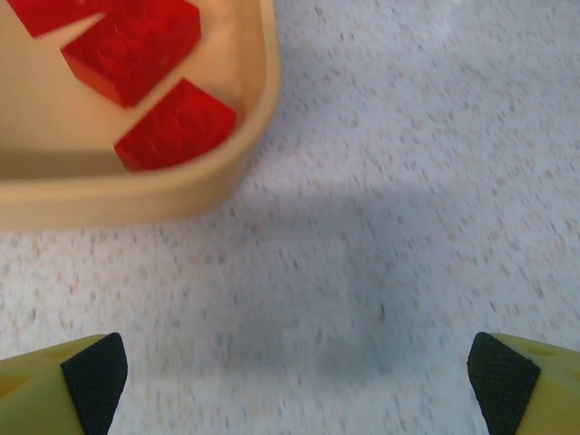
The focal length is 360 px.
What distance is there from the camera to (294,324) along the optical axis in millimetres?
163

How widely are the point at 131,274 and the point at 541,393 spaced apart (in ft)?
0.504

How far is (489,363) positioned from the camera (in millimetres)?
85

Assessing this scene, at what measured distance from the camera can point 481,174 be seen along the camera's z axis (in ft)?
0.664

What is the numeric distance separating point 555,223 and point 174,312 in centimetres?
20.9

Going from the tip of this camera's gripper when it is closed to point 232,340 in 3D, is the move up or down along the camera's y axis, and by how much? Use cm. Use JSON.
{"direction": "down", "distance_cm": 1.8}

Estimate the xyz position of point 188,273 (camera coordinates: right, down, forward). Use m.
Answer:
(-0.048, 0.024, 0.165)

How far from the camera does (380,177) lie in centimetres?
19.3

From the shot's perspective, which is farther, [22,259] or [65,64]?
[65,64]

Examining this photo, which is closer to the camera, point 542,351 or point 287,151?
point 542,351

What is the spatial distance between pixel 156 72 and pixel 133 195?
103 millimetres

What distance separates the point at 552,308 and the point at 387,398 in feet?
0.329

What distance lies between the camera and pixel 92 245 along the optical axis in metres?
0.164

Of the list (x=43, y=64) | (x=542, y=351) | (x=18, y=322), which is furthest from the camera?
(x=43, y=64)

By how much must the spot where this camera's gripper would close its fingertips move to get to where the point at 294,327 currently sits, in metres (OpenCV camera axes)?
(0.000, 0.014, 0.069)

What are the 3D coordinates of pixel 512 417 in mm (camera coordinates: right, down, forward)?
(48, 43, 77)

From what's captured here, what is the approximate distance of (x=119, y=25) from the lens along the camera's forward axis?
17.2cm

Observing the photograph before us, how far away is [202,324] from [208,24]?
0.558 feet

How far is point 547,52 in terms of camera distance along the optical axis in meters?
0.243

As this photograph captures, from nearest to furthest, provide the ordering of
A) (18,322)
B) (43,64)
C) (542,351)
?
(542,351) < (18,322) < (43,64)

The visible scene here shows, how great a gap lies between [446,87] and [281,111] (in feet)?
0.351

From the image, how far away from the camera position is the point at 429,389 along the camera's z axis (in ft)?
0.526

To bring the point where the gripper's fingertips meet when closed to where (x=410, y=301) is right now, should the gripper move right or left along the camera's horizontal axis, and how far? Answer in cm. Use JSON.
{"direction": "right", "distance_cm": 5.7}

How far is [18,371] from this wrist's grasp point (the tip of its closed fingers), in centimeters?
6.1

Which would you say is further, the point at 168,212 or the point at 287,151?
the point at 287,151

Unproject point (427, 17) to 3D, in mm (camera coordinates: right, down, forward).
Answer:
(92, -138, 239)

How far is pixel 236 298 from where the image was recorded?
164 millimetres
